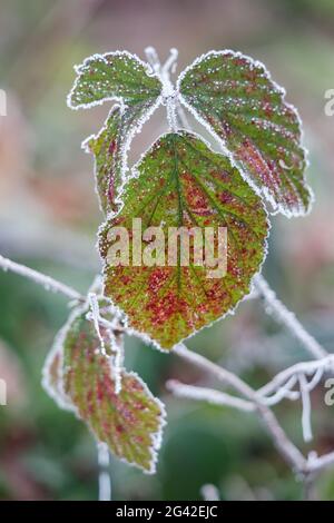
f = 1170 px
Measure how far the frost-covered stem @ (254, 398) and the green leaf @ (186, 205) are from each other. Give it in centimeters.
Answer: approximately 9.9 centimeters
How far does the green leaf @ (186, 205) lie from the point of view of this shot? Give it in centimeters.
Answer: approximately 30.1 centimeters
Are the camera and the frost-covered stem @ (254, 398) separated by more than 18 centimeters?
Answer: yep
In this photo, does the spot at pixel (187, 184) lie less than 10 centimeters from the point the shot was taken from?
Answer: nope
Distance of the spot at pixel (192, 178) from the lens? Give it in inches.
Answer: approximately 11.8 inches
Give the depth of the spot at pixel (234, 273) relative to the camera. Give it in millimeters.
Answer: approximately 301 millimeters
